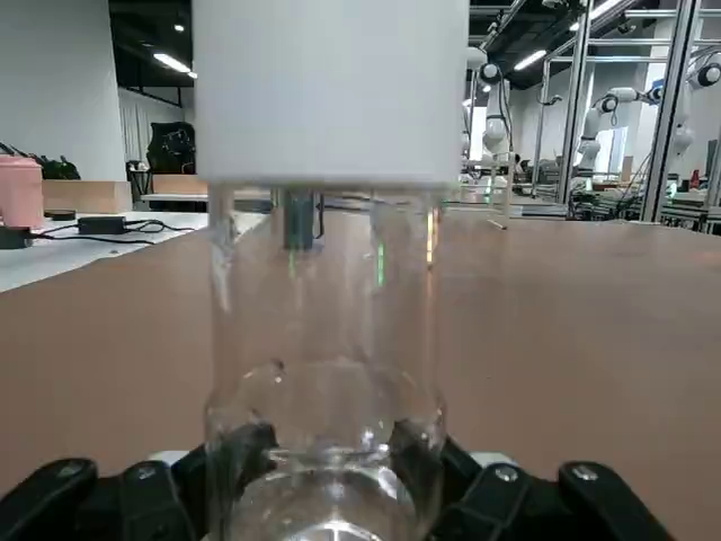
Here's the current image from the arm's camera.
Q1. How far apart are the fingertips and the upright bottle at (323, 382) (millimeters)?
A1. 72

